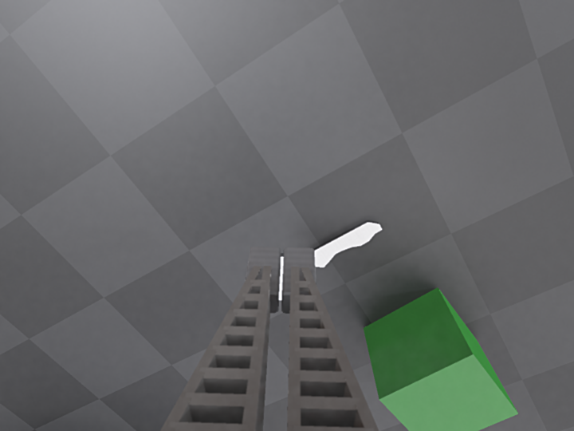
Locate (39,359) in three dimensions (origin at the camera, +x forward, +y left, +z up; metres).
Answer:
(0.186, 0.115, -0.067)

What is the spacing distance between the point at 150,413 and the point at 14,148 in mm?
140

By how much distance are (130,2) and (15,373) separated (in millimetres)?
176

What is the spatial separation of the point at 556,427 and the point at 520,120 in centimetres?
16.4

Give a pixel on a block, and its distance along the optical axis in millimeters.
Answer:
(434, 369), 136 millimeters

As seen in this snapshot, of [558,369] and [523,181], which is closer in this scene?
[523,181]

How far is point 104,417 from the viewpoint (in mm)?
203

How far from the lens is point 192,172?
143mm

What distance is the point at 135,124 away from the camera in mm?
135

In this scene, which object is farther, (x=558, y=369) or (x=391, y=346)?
(x=558, y=369)

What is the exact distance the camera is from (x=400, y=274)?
0.529ft

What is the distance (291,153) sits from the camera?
0.139m

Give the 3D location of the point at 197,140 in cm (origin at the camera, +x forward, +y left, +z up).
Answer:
(13.8, 3.1, 2.6)

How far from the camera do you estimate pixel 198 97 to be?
13.1 cm

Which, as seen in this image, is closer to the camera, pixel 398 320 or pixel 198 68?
pixel 198 68

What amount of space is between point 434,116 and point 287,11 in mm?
58

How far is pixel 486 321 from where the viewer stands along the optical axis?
17.1cm

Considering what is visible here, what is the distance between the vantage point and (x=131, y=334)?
17.8 cm
